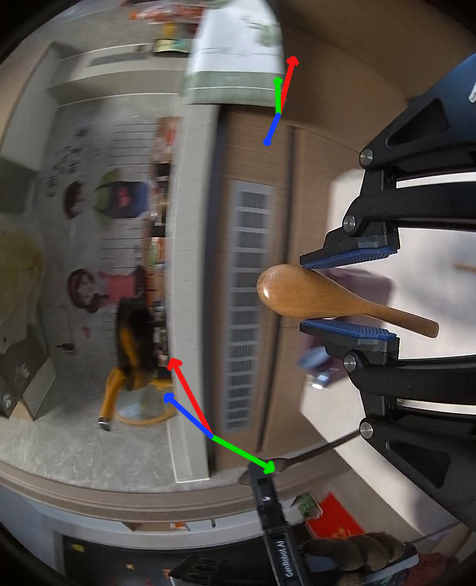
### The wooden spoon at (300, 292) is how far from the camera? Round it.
approximately 0.12 metres

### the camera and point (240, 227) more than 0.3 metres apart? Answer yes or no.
yes

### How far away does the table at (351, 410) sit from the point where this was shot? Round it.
approximately 0.39 metres

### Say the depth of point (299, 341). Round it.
approximately 0.51 metres

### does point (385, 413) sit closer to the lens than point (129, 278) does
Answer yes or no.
yes

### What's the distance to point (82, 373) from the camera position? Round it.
approximately 0.85 metres

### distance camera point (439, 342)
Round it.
approximately 0.23 metres

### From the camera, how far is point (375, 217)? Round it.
approximately 0.06 metres

